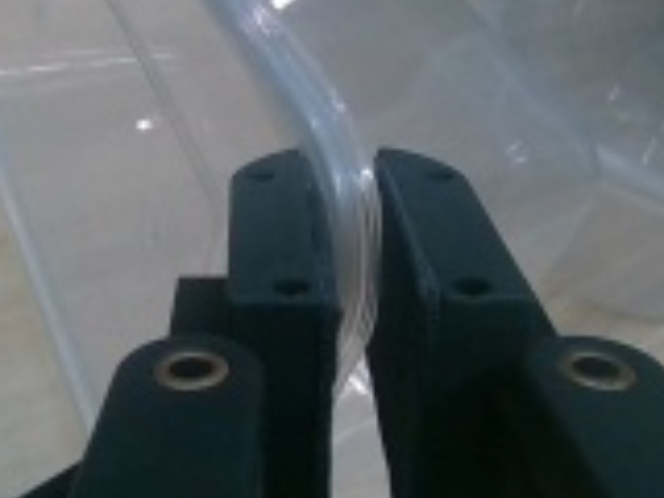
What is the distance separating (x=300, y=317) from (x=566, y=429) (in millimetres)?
24

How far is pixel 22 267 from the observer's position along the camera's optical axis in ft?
0.851

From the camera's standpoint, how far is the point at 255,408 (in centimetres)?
7.0

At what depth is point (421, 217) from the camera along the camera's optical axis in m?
0.094

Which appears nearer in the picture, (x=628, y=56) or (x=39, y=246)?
(x=39, y=246)

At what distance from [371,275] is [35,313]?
0.175 meters

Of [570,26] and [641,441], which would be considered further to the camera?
[570,26]

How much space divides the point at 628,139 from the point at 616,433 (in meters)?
0.261

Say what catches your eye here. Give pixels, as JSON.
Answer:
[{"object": "clear rectangular plastic container", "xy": [143, 51]}]

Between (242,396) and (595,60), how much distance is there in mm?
292

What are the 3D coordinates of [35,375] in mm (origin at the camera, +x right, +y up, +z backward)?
(-80, -34, -239)

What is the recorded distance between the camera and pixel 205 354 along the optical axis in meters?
0.076

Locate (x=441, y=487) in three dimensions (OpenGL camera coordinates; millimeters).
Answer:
(10, -22, -86)

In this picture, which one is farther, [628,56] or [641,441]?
[628,56]

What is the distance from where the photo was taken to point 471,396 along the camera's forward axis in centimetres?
8.3

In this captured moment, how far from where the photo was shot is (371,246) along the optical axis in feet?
0.331

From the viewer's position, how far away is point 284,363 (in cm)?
8.1

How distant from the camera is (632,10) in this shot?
31.4 centimetres
